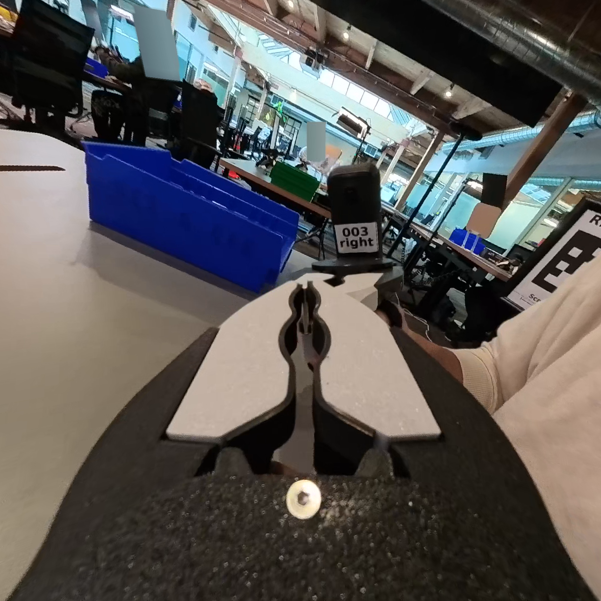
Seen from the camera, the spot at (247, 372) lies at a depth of 79 millimetres.
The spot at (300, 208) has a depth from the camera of 1757 millimetres.
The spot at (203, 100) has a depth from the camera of 2206 millimetres.
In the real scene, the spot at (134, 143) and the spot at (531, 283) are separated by 4211 millimetres, point to point.
